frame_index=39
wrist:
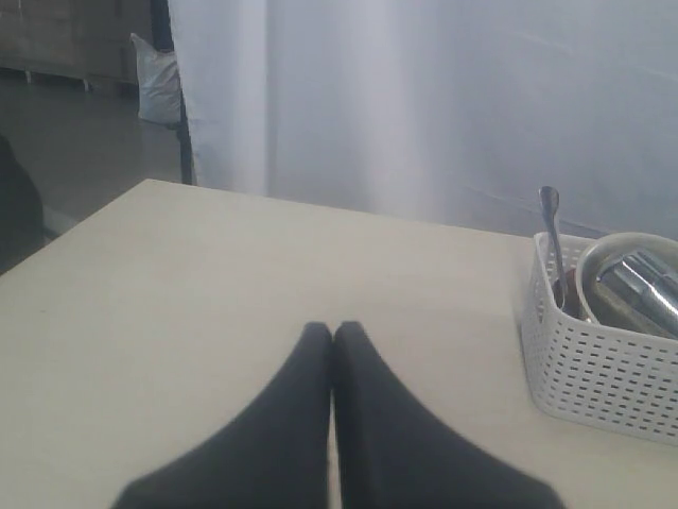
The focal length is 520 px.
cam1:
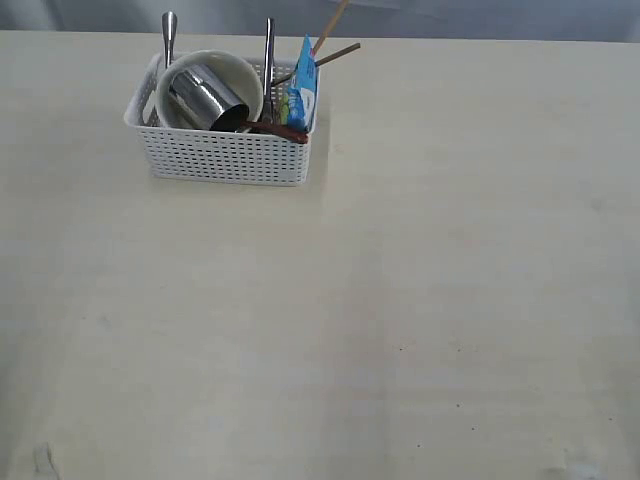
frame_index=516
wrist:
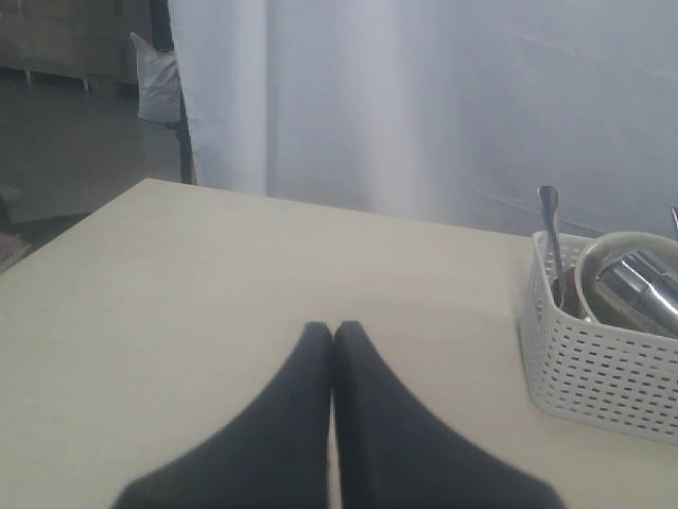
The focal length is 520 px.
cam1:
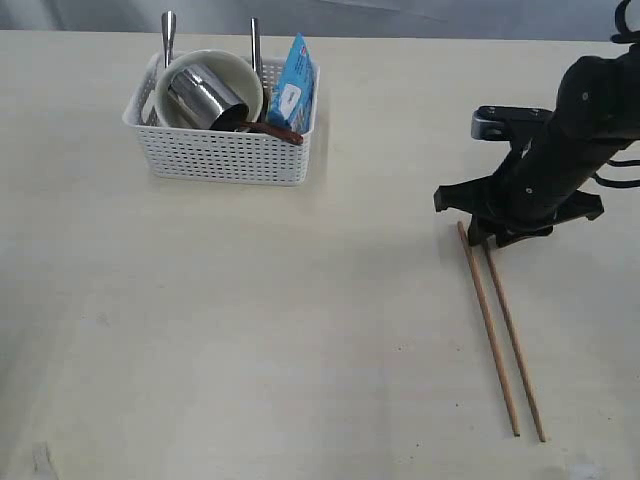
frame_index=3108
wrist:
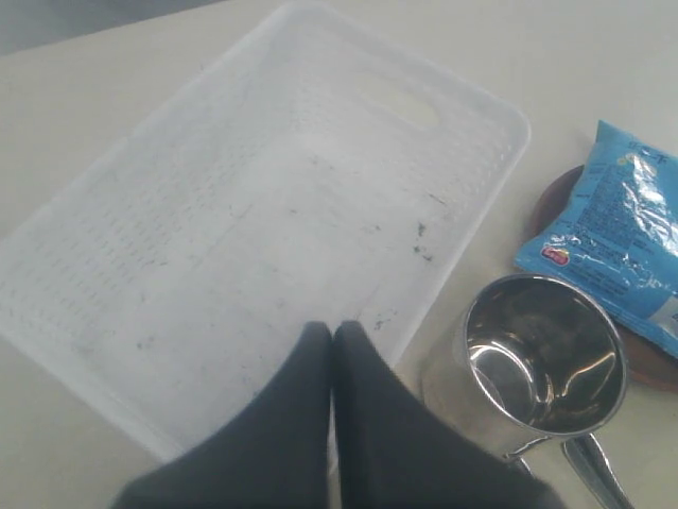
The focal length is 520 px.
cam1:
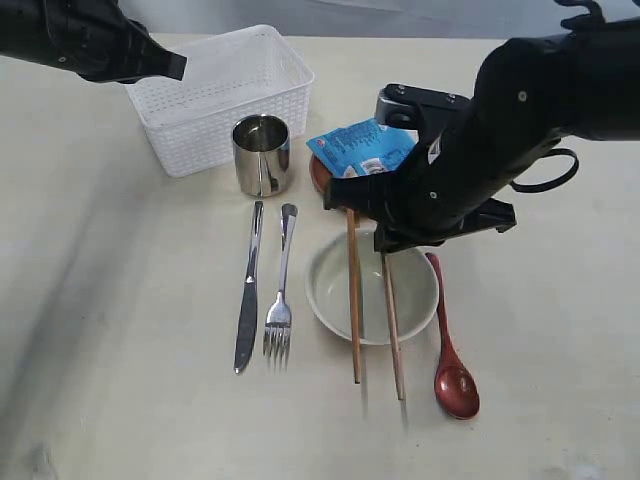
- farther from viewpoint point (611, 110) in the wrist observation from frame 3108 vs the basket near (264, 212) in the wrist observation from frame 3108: Point (611, 110) in the wrist observation from frame 3108
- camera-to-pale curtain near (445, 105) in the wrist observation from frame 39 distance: 89.0 centimetres
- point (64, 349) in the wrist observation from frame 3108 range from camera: 26.8 centimetres
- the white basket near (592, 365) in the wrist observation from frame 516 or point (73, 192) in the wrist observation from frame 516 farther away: Point (73, 192) in the wrist observation from frame 516
